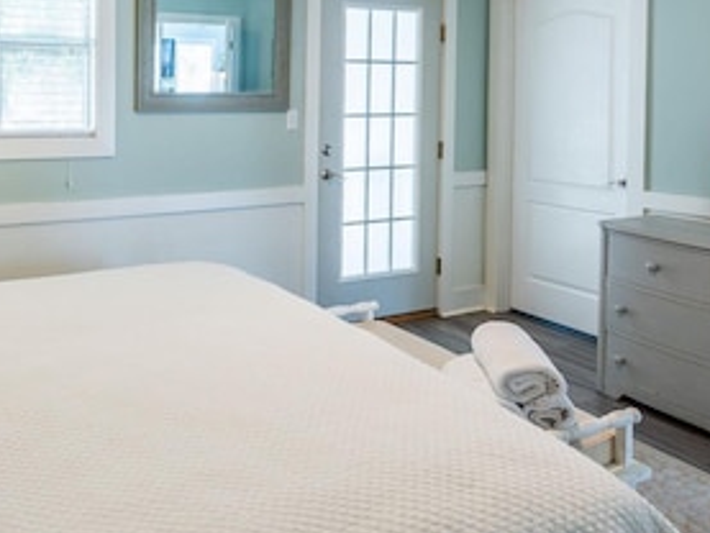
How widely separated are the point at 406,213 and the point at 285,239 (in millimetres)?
853

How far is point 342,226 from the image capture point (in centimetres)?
428

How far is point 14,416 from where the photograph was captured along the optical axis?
1434 millimetres

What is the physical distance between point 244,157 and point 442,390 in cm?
236

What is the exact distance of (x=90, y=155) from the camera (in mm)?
3300

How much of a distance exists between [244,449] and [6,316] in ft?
3.45

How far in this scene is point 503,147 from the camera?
4733 mm

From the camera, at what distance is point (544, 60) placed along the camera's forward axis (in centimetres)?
449

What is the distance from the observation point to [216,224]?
375cm

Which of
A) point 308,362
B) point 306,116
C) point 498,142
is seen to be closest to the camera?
point 308,362

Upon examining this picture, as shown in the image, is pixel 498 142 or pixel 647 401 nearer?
pixel 647 401

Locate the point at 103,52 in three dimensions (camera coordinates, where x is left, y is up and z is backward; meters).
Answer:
(1.12, 0.96, -3.27)

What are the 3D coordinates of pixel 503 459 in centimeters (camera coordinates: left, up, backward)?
(-23, -32, -140)

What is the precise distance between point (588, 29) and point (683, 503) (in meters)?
2.48

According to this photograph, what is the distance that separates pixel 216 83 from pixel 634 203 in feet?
6.98

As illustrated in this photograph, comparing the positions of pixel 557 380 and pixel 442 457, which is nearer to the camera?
pixel 442 457

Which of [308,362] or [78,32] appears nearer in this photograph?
[308,362]

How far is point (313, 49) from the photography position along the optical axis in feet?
13.0

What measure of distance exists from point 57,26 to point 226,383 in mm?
2227

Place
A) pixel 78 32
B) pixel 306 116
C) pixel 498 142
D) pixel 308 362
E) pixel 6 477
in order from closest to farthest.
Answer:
pixel 6 477 < pixel 308 362 < pixel 78 32 < pixel 306 116 < pixel 498 142

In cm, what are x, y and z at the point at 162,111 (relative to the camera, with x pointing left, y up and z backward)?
(91, 73, -350)

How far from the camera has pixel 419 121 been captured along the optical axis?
450 cm

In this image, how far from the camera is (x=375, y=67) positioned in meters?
4.27
